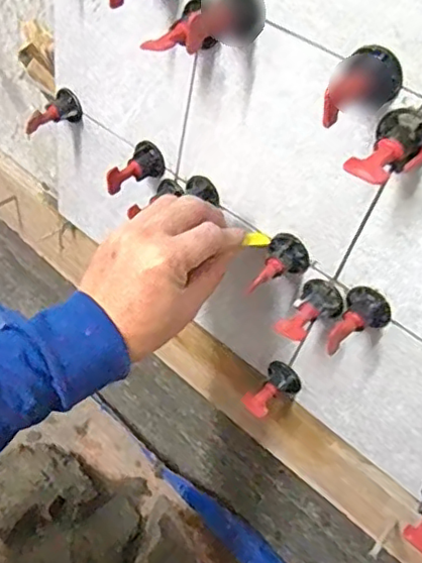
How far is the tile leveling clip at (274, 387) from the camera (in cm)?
51.9
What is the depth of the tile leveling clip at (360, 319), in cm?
41.0
